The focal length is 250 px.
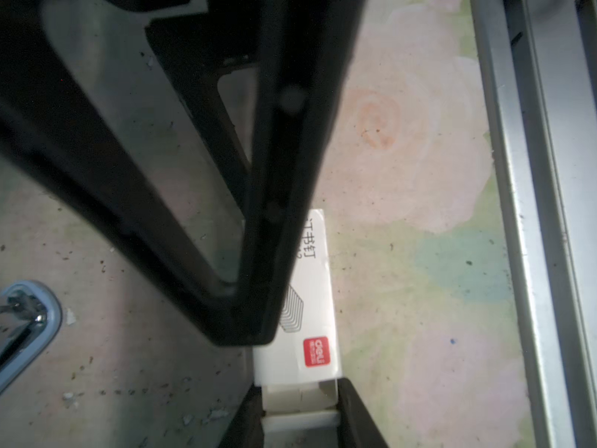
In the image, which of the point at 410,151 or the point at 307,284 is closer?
the point at 307,284

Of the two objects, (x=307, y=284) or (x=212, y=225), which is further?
(x=212, y=225)

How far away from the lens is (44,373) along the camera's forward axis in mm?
102

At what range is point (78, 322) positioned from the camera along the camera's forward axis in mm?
105

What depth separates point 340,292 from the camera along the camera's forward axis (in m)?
0.102

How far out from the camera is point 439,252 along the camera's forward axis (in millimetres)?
103

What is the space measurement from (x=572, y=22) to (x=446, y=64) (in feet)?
0.186

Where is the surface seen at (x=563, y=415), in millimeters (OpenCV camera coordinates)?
(101, 68, 90)

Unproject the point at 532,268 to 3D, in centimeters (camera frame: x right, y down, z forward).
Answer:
(9.5, 1.7, 10.1)

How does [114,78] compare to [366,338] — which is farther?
[114,78]

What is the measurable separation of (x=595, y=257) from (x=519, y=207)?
0.034 metres

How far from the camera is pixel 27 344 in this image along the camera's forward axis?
0.325 ft

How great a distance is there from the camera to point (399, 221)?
10.6 cm

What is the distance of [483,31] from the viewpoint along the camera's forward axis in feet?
0.395

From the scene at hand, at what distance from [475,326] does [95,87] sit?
19.6 centimetres

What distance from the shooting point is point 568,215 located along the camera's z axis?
4.07 inches

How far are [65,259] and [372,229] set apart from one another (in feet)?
0.442

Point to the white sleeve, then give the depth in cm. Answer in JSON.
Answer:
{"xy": [310, 310], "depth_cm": 8.5}
